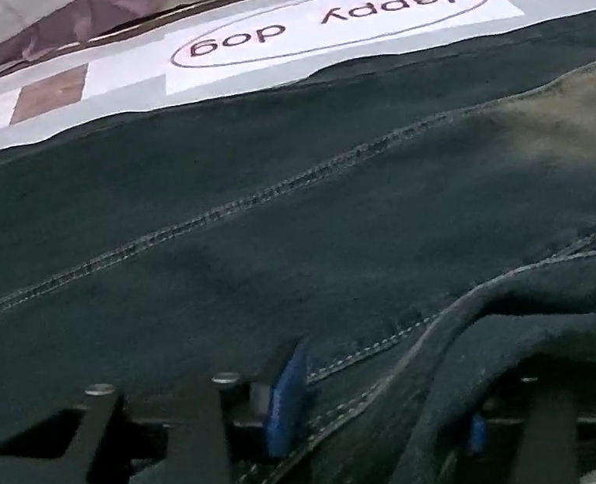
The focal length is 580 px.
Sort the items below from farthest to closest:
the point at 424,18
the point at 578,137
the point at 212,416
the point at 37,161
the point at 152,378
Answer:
the point at 424,18 > the point at 37,161 > the point at 578,137 > the point at 152,378 > the point at 212,416

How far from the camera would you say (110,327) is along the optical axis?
0.269 meters

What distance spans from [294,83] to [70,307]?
19.7 centimetres

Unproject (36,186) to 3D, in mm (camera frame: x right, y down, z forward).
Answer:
(-163, -33, 335)

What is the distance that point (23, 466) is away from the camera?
7.1cm

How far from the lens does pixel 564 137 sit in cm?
29.8

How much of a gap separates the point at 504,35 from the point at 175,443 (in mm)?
393

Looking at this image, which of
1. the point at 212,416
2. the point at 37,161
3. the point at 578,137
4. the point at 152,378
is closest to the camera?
the point at 212,416

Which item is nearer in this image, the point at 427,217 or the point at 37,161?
the point at 427,217

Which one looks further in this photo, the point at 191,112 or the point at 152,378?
the point at 191,112

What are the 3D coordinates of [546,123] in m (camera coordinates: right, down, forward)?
(0.142, -0.068, 0.307)

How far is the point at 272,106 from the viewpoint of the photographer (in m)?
0.354

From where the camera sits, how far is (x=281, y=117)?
0.351m

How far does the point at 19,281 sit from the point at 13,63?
1.050ft

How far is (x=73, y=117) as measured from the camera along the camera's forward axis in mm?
420

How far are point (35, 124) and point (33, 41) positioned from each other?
0.466 ft

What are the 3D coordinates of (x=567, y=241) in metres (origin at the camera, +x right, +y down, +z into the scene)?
(0.126, 0.000, 0.252)

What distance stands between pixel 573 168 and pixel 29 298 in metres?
0.297

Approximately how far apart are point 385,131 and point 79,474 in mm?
284

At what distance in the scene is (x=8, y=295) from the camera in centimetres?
29.1

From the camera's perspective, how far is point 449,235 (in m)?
0.269

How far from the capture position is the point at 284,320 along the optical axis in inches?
10.07

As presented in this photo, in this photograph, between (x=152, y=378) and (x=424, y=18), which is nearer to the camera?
(x=152, y=378)
